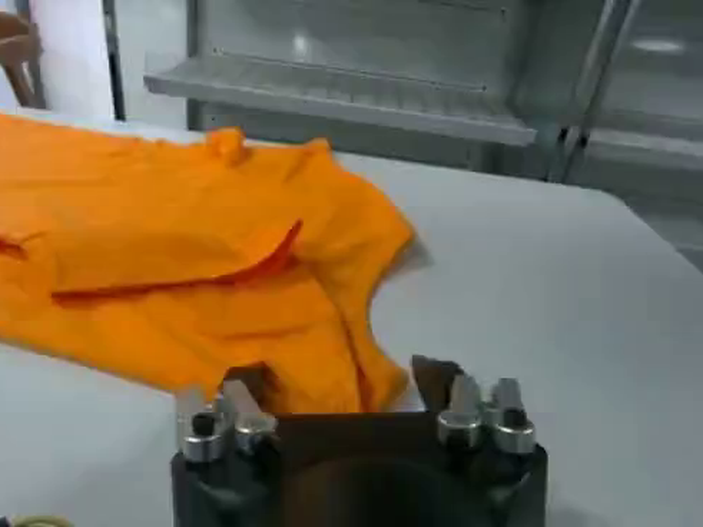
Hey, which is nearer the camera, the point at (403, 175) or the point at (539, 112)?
point at (403, 175)
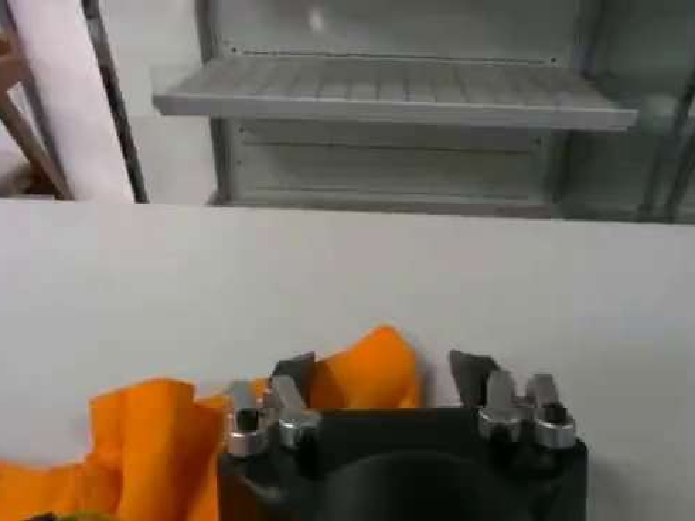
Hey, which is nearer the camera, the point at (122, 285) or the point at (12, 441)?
point at (12, 441)
